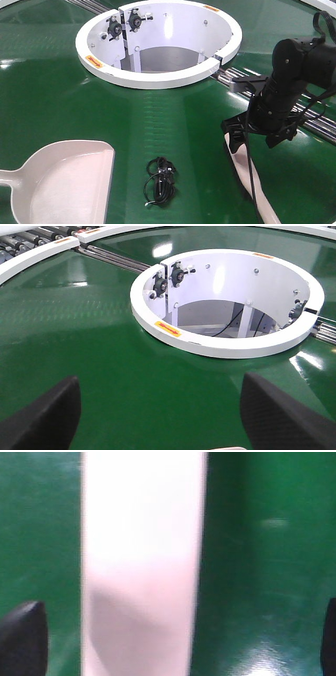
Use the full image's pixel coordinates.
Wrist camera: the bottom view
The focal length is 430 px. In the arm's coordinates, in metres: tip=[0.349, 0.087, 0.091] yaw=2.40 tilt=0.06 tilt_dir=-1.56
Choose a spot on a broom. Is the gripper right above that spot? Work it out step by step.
Broom: at (143, 546)
Spot straight below the gripper: (188, 588)
Offset right in the picture ~ -0.015 m
Offset up in the picture ~ 0.015 m
Picture right, in the arm's axes = (cos(yaw), sin(yaw)) = (cos(2.40), sin(2.40)) = (-0.737, 0.675)
Picture up, in the arm's axes = (-sin(yaw), cos(yaw)) = (-0.675, -0.737)
Move = offset right * picture right + offset up * picture up = -0.015 * (-0.737, 0.675) + 0.015 * (-0.675, -0.737) = (0.001, -0.021) m
Target = tip + move = (0.349, 0.087) + (0.001, -0.021) = (0.350, 0.066) m
Distance to move = sqrt(0.001**2 + (-0.021)**2) = 0.021 m
Lined up (within 0.02 m)? 0.021 >= 0.02, so no
